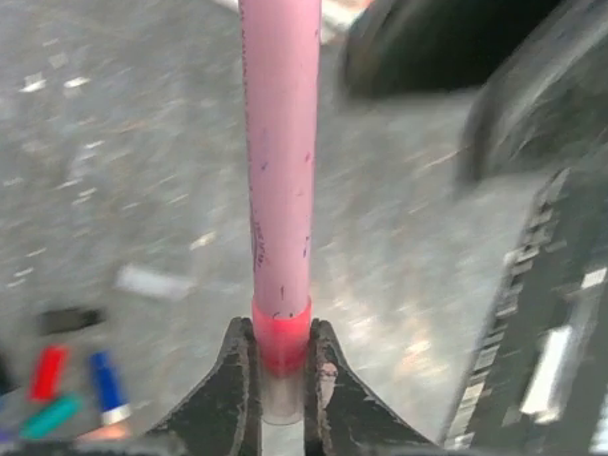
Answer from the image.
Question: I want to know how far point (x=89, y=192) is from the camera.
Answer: Depth: 0.355 metres.

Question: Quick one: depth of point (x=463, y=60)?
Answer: Point (x=463, y=60) sits about 0.116 metres away.

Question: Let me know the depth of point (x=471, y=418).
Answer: The camera is 0.405 metres from point (x=471, y=418).

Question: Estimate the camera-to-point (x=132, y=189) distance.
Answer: Somewhere near 0.364 metres.

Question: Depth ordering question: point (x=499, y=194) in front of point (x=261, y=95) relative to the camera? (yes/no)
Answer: no

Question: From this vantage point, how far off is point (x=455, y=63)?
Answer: Roughly 0.115 metres.

